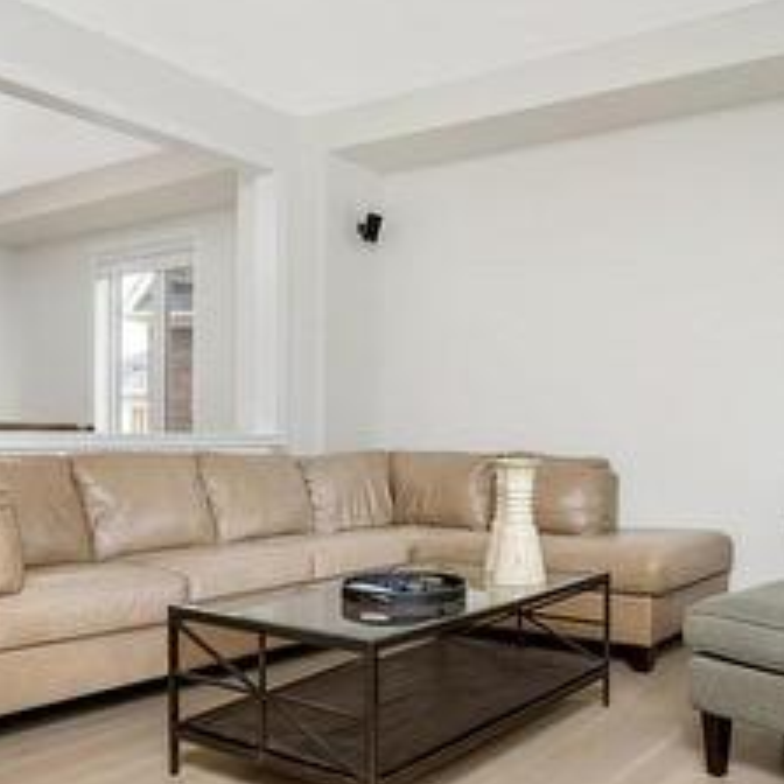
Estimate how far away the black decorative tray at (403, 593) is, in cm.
214.5
